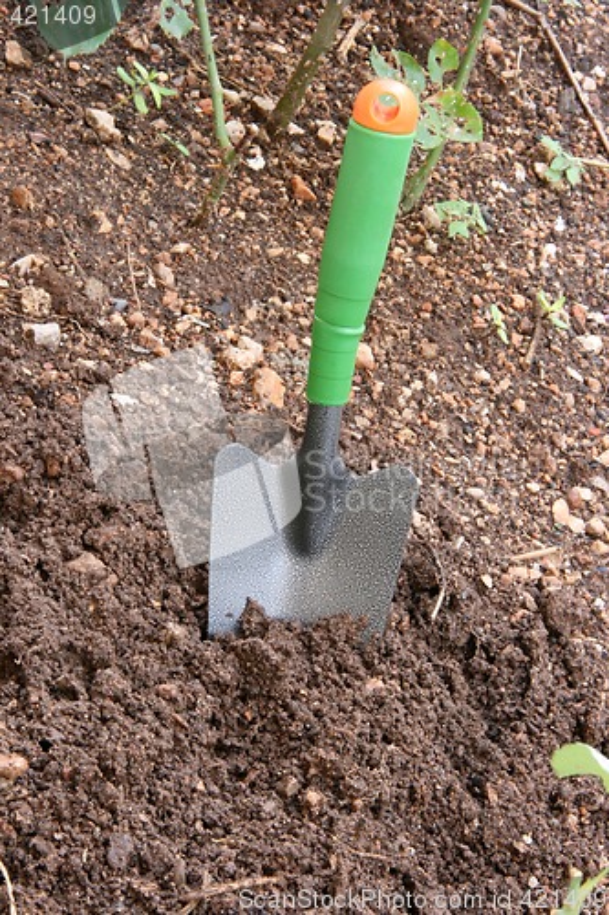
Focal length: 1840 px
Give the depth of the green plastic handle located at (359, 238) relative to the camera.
700 mm from the camera.
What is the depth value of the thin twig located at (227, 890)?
664 mm or so.
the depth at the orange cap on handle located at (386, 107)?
The orange cap on handle located at (386, 107) sits about 667 mm away.
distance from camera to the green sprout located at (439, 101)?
Looks like 858 mm.
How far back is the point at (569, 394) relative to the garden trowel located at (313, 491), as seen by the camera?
by 121 mm
